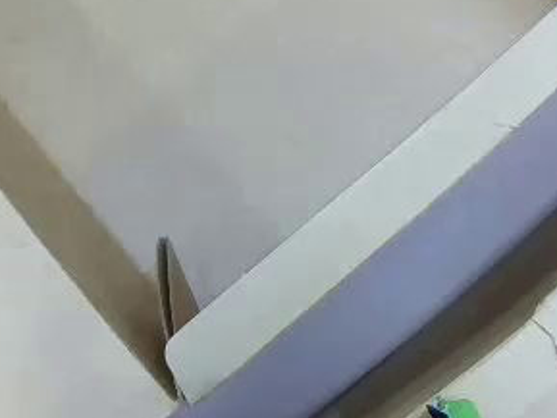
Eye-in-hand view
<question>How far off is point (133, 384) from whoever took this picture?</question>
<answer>About 14.9 cm.</answer>
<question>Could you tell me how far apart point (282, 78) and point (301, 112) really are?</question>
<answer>About 1.4 cm.</answer>
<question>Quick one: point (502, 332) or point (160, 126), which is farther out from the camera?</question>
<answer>Point (160, 126).</answer>
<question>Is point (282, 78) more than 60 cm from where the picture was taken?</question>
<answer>No.</answer>
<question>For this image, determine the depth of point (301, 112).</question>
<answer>About 24.4 cm.</answer>
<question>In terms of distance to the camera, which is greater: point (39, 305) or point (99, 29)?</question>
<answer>Point (99, 29).</answer>
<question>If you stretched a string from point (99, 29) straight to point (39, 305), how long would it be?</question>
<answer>About 13.2 cm.</answer>
